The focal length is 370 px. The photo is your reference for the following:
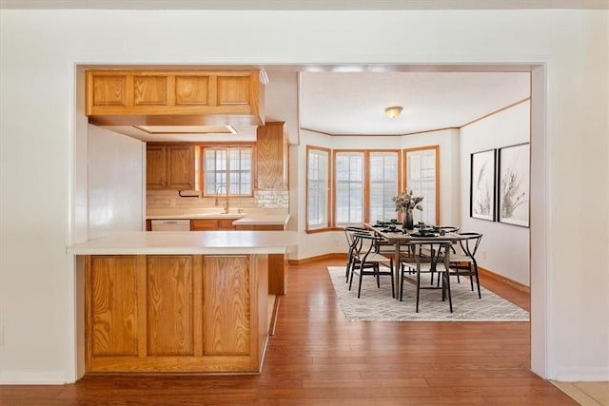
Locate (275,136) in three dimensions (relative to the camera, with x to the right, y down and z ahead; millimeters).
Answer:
(-401, -920, 5105)

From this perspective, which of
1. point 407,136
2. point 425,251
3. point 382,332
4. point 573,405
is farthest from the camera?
point 407,136

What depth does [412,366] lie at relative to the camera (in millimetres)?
2686

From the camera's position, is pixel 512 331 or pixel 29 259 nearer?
pixel 29 259

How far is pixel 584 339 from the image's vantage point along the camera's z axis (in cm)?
250

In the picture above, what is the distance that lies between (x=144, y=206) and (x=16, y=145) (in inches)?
63.5

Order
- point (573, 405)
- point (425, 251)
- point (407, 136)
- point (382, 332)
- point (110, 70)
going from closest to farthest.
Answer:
point (573, 405) → point (110, 70) → point (382, 332) → point (425, 251) → point (407, 136)

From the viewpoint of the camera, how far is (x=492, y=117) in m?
5.66

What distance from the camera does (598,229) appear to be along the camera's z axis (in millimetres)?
2496

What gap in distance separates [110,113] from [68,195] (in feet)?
2.07

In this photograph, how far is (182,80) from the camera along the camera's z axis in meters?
2.59

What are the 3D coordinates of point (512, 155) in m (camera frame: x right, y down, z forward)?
(2.89, -0.66, 5.14)

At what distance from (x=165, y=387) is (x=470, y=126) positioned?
6.00 m

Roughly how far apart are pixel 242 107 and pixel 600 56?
2.45 m

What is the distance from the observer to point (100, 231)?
2914 millimetres

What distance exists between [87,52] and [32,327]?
1.87 metres

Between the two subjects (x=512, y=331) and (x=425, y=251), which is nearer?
(x=512, y=331)

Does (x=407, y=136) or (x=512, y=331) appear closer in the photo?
(x=512, y=331)

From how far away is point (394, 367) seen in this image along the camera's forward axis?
8.76ft

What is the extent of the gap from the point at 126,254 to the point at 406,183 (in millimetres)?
6098

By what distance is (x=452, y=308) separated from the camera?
402 centimetres

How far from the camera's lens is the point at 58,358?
247 centimetres

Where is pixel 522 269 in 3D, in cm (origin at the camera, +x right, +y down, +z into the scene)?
(292, 89, 494)
